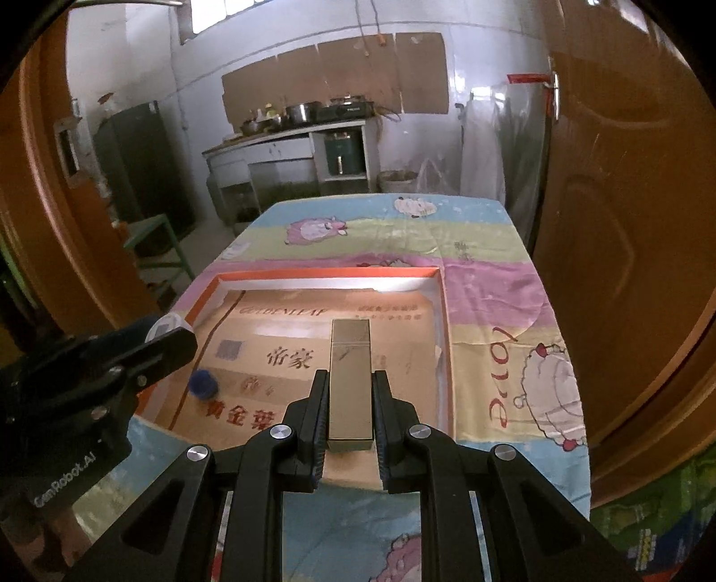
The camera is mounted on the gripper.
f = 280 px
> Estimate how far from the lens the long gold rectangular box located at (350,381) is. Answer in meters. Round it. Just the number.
0.11
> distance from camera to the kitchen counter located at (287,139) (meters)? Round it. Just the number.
1.45
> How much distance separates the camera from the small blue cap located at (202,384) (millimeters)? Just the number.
239
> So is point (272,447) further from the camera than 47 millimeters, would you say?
yes
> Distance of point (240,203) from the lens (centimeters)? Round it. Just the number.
192
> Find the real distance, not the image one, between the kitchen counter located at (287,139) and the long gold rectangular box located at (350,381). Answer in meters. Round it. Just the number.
1.76
